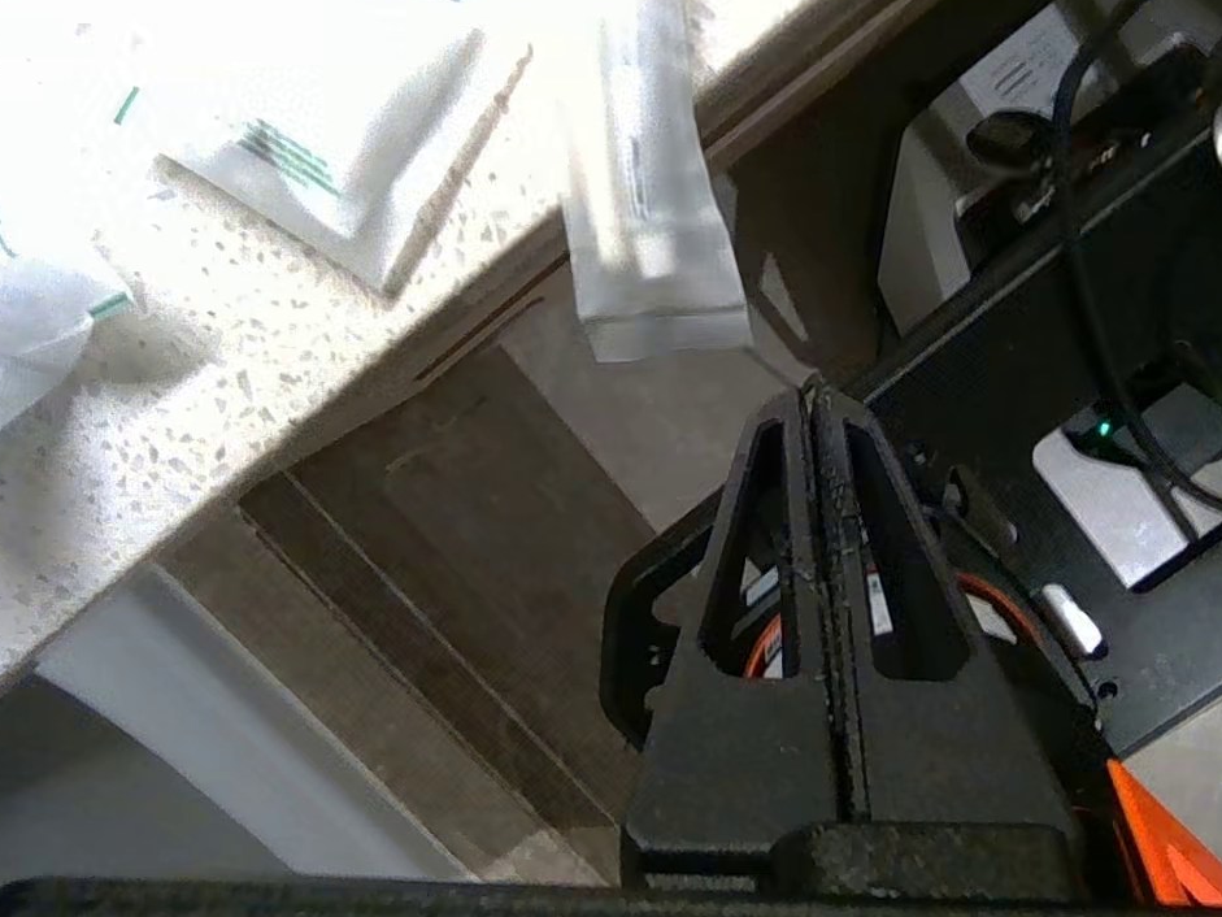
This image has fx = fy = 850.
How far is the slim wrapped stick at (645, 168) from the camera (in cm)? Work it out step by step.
Physical span: about 3.3 cm
Opposite edges: (569, 183), (704, 158)
Span in pixels = sqrt((704 - 569)^2 + (183 - 158)^2) = 137 px
Depth = focal length * physical span / span in pixels = 850 * 3.3 / 137 = 20.5 cm
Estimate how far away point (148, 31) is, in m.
0.201
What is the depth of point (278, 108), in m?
0.199
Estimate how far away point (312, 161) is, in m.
0.200
